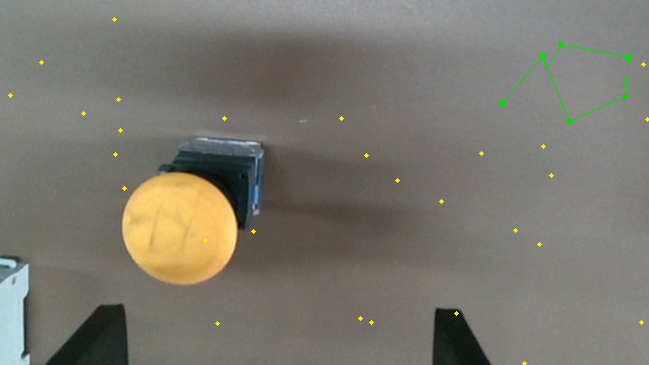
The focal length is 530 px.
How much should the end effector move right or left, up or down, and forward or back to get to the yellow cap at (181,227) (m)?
left: 0.035 / up: 0.027 / forward: 0.012
